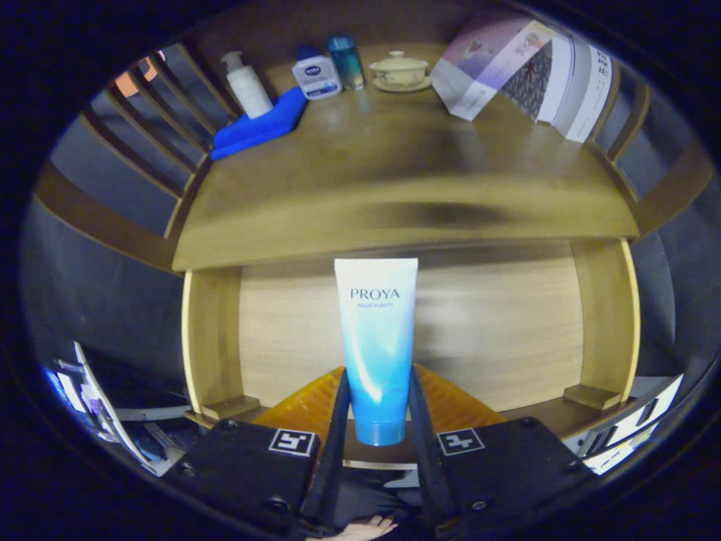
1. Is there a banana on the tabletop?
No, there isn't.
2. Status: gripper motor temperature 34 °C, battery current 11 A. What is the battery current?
The battery current is 11 A.
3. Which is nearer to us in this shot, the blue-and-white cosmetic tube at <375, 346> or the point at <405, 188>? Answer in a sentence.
The blue-and-white cosmetic tube at <375, 346> sits closer.
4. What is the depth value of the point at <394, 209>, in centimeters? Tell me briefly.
Somewhere near 18.8 cm.
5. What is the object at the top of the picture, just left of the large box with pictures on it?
It is a small cream-coloured lidded bowl on a saucer.
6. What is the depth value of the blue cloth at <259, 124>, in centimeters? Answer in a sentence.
Its depth is about 24.8 cm.
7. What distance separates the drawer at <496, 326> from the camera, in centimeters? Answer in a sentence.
That's 23.7 cm.
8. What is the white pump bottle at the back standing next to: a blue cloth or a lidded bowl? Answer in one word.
Cloth
